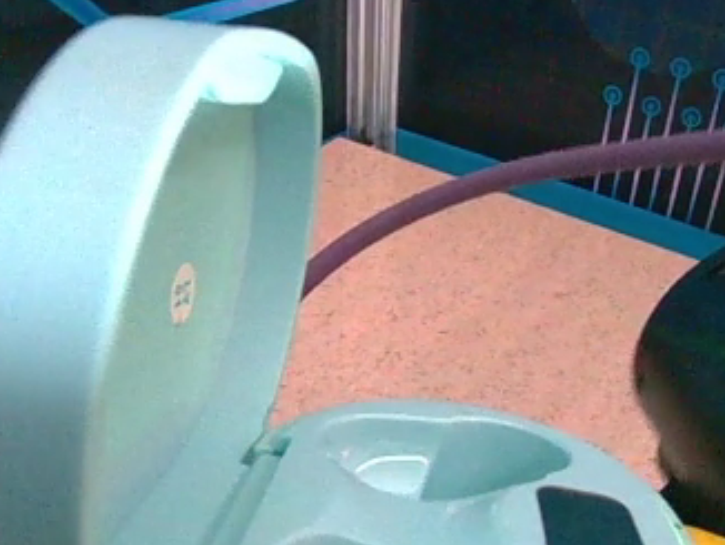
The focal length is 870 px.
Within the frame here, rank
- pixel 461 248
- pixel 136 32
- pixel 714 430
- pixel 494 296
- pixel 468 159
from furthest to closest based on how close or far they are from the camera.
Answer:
pixel 468 159 > pixel 461 248 > pixel 494 296 > pixel 714 430 > pixel 136 32

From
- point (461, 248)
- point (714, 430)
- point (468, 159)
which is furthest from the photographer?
point (468, 159)

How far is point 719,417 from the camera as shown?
0.144m

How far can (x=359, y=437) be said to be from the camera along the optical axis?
0.088 metres

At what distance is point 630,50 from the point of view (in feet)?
2.349

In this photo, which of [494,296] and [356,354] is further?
[494,296]

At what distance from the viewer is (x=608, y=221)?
2.571 feet

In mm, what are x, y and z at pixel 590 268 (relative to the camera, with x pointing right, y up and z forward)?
(181, 4, 672)

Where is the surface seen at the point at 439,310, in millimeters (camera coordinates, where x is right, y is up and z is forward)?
(56, -27, 624)

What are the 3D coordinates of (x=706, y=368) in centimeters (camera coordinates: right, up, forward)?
(6.2, -1.7, 15.0)

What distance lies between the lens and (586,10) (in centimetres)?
72.6

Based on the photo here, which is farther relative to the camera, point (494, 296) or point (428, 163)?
point (428, 163)

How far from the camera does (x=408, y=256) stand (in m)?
0.682

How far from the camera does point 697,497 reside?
0.501 feet

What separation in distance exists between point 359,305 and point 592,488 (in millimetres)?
550

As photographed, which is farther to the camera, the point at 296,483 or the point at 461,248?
the point at 461,248

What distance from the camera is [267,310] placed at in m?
0.091

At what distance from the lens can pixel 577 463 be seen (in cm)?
8.2

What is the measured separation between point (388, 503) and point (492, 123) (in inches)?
31.36

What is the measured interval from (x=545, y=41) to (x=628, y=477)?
0.734 metres

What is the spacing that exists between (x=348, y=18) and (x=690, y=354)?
743 millimetres

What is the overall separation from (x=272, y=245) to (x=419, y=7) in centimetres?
78.7
